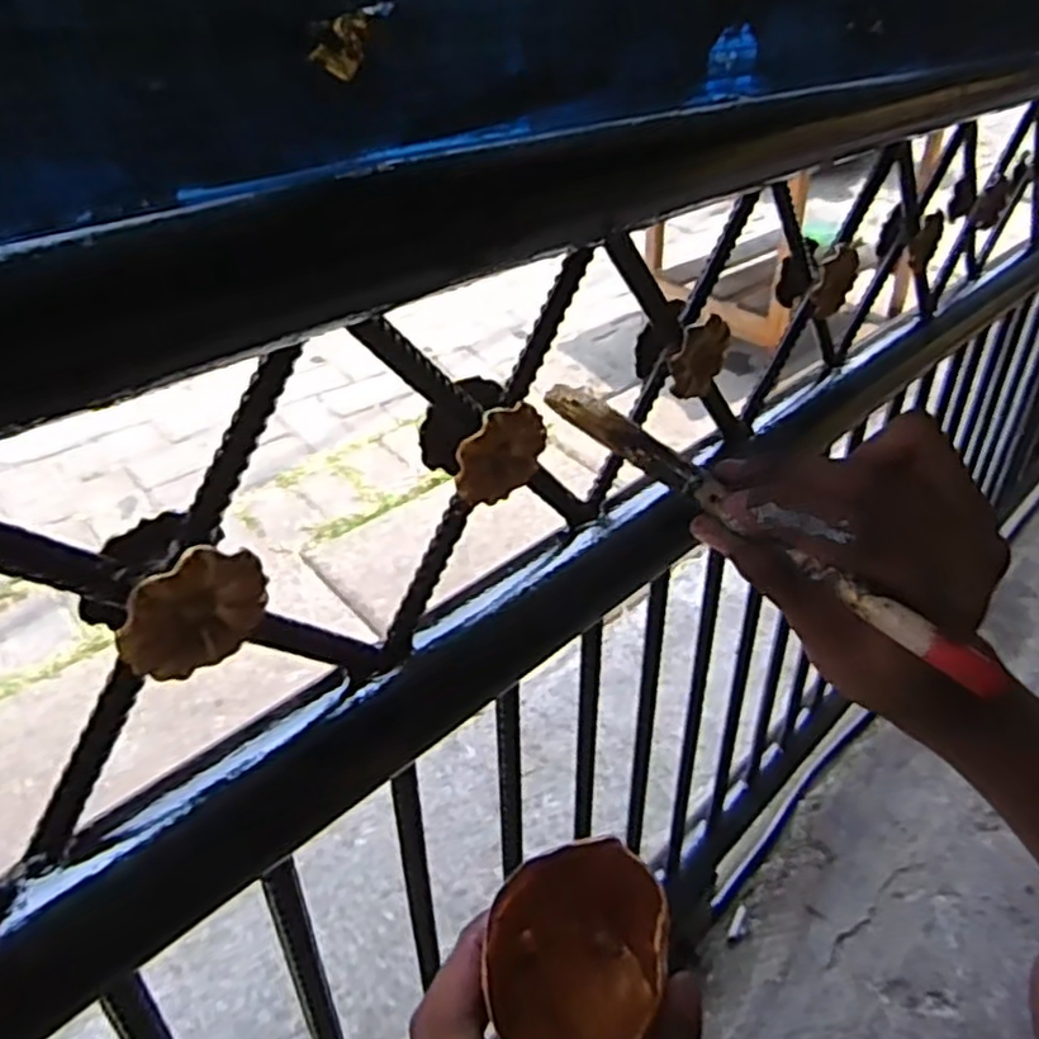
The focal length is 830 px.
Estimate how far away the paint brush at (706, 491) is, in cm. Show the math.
Edge pixels: (551, 391), (1006, 691)
Actual span across the view ≈ 17.7 cm
Apparent span = √((1006 − 551)² + (691 − 391)²) = 545 px
Depth = focal length × actual span / apparent span = 830 × 17.7 / 545 = 27.0 cm
